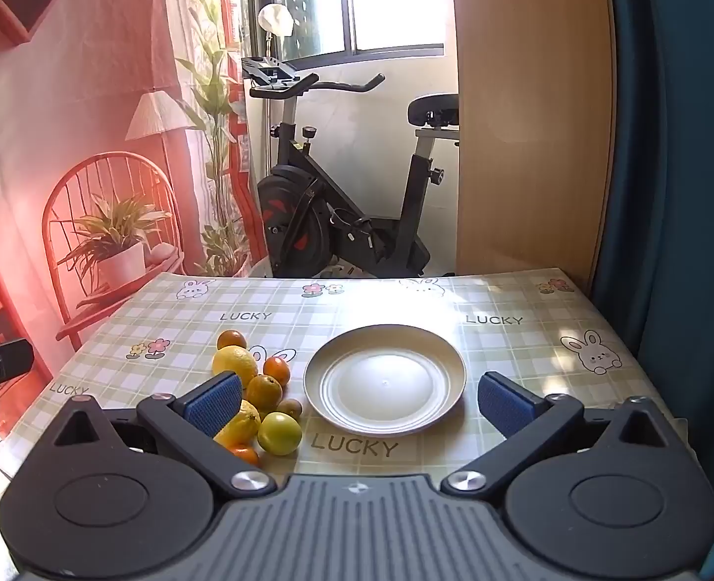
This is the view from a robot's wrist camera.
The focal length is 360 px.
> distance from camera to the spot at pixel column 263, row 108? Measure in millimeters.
1599
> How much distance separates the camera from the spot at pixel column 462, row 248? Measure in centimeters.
79.4
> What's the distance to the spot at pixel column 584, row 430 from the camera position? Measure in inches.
2.9
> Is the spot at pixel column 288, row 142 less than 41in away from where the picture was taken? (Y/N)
N
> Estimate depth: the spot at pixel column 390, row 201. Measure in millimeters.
1573
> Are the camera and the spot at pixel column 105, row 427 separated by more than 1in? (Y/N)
Y
